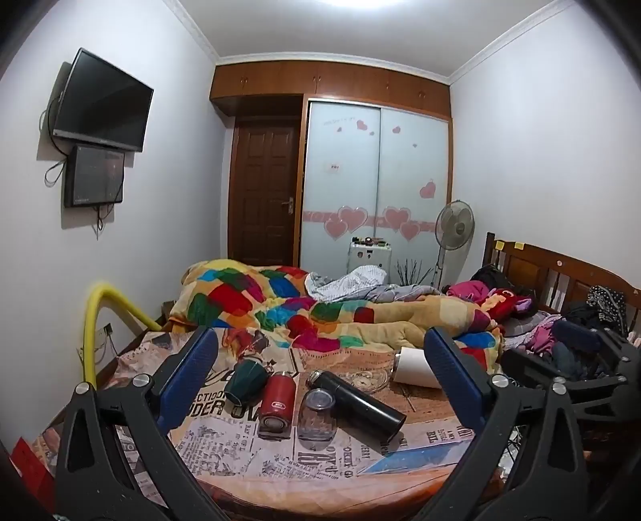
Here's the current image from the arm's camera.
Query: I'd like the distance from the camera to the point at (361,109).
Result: 6.8 feet
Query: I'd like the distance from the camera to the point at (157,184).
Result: 4.7 feet
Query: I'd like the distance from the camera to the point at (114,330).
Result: 3.4 feet
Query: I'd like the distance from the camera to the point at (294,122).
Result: 8.6 feet
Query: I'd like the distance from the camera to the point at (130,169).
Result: 3.6 feet
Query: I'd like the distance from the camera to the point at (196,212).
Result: 7.1 feet
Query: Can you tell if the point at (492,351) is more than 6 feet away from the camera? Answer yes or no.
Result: no
